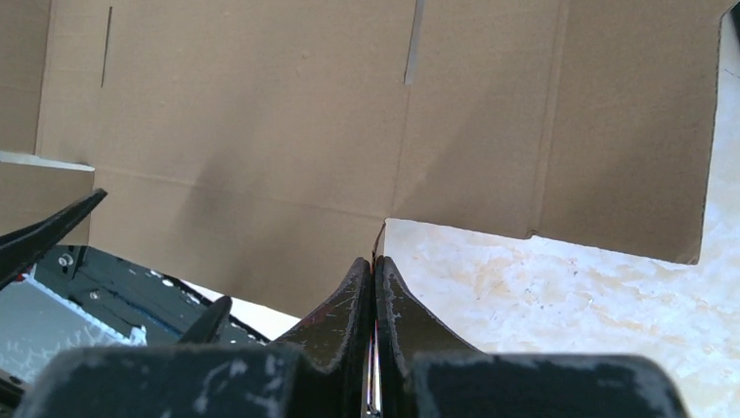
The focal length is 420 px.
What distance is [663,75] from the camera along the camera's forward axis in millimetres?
153

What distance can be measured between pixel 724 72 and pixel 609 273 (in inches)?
6.40

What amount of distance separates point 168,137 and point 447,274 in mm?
243

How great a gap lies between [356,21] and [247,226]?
0.121 meters

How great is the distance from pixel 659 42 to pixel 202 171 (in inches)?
9.27

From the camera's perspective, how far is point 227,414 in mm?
31

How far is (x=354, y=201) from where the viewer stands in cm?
20.3

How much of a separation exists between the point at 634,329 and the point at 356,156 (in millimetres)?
301

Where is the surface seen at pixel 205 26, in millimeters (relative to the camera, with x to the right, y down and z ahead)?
(-98, -109, 255)

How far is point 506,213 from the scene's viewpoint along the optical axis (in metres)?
0.177

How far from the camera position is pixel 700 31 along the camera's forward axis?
14.5cm

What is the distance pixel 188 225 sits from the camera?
0.853ft

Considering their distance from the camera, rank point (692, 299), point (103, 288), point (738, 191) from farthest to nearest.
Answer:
point (103, 288)
point (692, 299)
point (738, 191)

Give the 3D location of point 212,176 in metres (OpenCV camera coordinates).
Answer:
(-0.092, -0.019, 0.251)

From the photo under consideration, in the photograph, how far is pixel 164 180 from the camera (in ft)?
0.885

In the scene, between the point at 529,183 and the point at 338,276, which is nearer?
the point at 529,183

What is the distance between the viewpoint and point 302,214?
0.218 metres

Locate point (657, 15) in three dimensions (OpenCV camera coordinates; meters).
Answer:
(0.108, -0.073, 0.153)

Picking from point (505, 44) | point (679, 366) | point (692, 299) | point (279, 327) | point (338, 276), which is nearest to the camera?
point (505, 44)

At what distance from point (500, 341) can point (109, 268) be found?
16.51 inches

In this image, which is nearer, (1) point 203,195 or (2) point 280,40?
(2) point 280,40

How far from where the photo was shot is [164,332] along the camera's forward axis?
0.485 meters

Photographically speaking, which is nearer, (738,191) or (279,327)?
(738,191)
